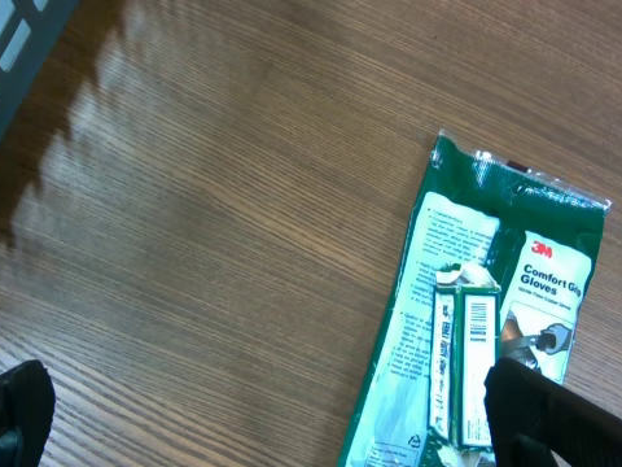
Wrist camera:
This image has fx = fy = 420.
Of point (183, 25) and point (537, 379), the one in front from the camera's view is point (537, 379).
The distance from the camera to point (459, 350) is 0.257 metres.
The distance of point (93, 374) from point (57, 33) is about 0.208 metres.
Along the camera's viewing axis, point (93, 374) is 0.239 metres out.
